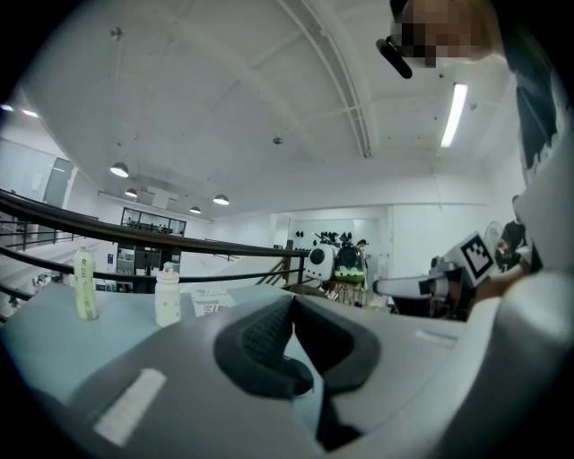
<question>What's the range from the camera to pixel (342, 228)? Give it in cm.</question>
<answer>467.9 cm</answer>
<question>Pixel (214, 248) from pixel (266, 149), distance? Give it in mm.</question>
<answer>3286 mm</answer>
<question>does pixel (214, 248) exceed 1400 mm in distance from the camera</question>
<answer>No</answer>
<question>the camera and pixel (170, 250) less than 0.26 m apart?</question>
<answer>No</answer>
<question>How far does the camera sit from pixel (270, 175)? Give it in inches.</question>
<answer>169.0 in</answer>
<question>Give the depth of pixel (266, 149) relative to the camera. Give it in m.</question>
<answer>3.191 m</answer>
